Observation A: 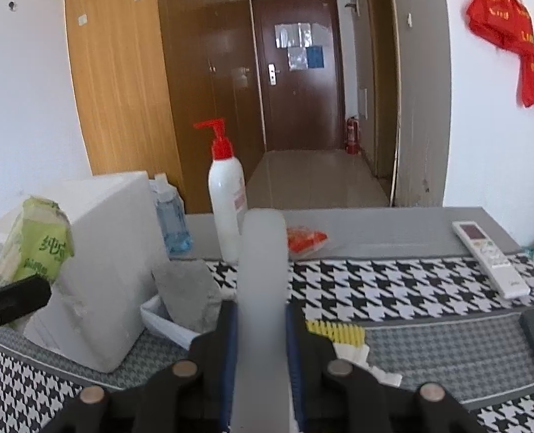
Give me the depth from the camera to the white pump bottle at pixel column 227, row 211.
Roughly 40.1 centimeters from the viewpoint.
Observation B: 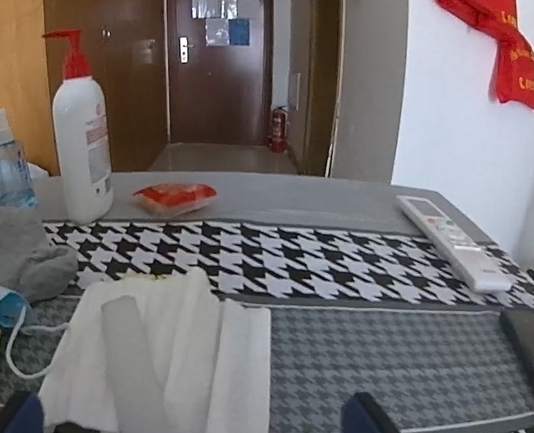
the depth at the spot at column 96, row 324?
The camera is 19.2 centimeters from the spot at column 96, row 324.
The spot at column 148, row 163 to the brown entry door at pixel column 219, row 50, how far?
approx 145.4 centimeters
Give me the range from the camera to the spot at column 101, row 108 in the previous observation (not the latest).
It's roughly 139.4 centimeters from the lens.
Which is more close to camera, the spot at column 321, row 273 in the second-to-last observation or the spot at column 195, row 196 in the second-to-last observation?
The spot at column 321, row 273 in the second-to-last observation is closer.
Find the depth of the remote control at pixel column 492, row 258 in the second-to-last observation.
Roughly 34.3 centimeters from the viewpoint.
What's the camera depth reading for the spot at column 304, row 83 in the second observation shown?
Depth: 286.1 centimeters.
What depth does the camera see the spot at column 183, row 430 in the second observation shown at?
The spot at column 183, row 430 in the second observation shown sits about 14.2 centimeters away.
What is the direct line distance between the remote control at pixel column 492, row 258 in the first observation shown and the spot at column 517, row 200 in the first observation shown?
128.5 centimeters
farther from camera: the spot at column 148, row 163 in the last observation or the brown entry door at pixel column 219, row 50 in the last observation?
It's the brown entry door at pixel column 219, row 50 in the last observation.
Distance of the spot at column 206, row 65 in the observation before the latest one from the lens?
Approximately 182.1 centimeters.
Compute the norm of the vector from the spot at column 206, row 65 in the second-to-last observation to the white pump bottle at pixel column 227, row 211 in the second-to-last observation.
Roughly 175.9 centimeters.
